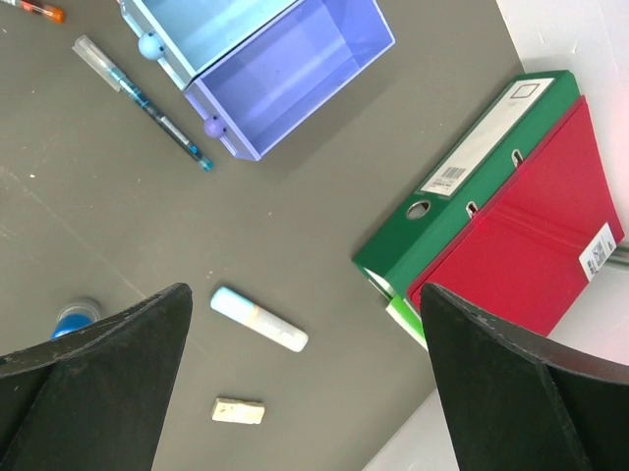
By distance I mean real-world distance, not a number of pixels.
Measured point to point, the spot at pixel (106, 392) and the spot at pixel (279, 427) are 15.9 in apart.
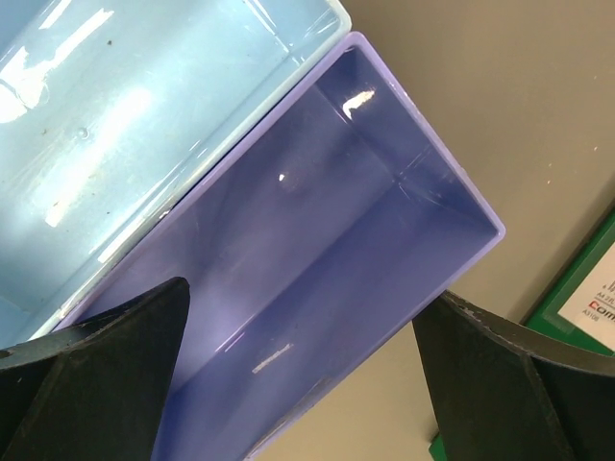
Measured point to point, the spot at pixel (480, 68) and the spot at pixel (203, 422) are 7.6 in apart.
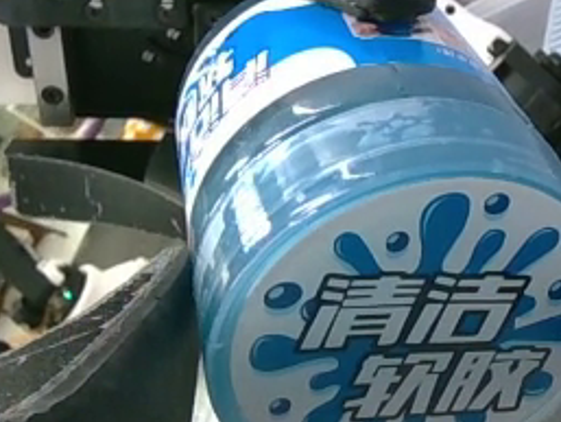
Measured point to point, the spot at pixel (265, 294) and the spot at pixel (457, 51) are 2.2 in apart.
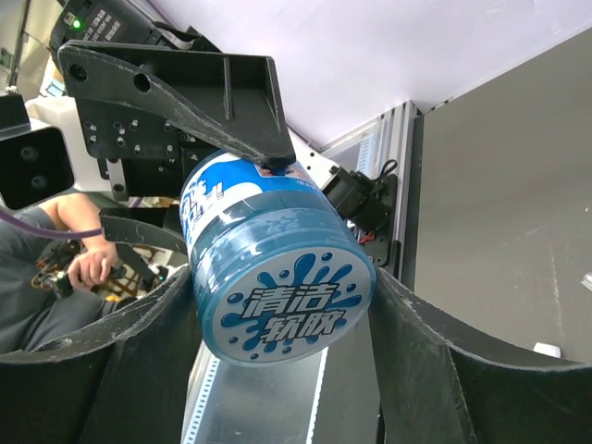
Measured point to point, the spot at pixel (67, 81) and the spot at pixel (80, 24) are 3.6 in apart.
